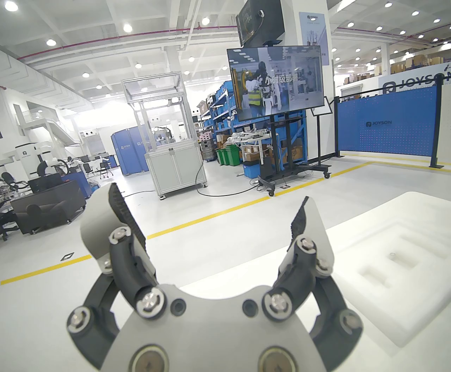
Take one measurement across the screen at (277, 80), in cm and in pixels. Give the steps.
Real size ≈ 78.8 cm
Edge pixels: (273, 46), (282, 111)
Apparent size = √((282 - 273)² + (111 - 46)²) = 66 px
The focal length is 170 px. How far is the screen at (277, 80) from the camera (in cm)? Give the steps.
Distance = focal length · real size / apparent size = 170 · 78.8 / 66 = 203.0 cm
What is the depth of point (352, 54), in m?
6.586
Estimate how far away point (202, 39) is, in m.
5.862
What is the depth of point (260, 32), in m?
2.726
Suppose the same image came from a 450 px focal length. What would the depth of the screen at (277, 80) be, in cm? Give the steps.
Distance = focal length · real size / apparent size = 450 · 78.8 / 66 = 537.3 cm
